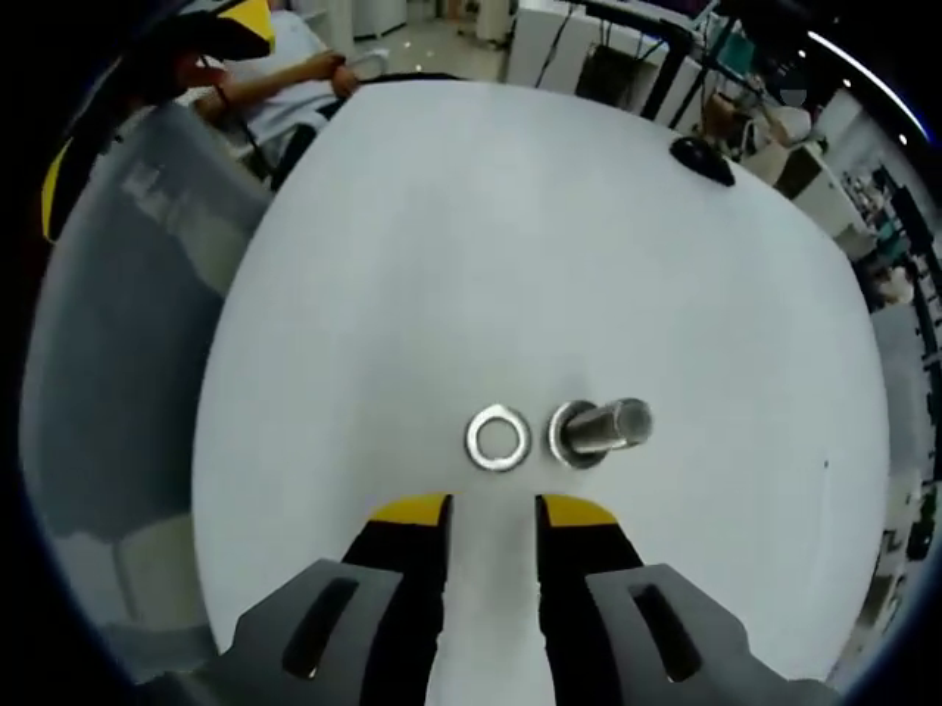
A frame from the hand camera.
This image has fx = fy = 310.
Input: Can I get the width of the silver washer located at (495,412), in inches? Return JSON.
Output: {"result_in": 1.3}
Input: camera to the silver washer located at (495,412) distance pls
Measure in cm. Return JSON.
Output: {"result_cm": 16.3}
